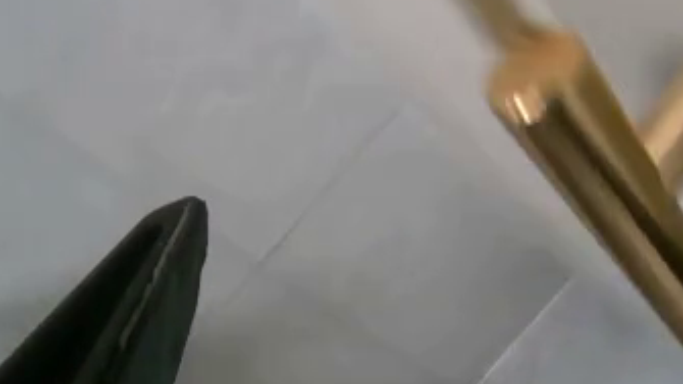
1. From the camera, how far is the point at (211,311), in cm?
roughly 67.9cm
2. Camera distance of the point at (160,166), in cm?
roughly 59.1cm
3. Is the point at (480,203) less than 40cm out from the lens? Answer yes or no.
no
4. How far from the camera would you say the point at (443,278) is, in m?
roughly 0.772m
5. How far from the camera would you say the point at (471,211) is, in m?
roughly 0.741m
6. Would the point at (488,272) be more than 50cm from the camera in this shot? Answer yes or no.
yes
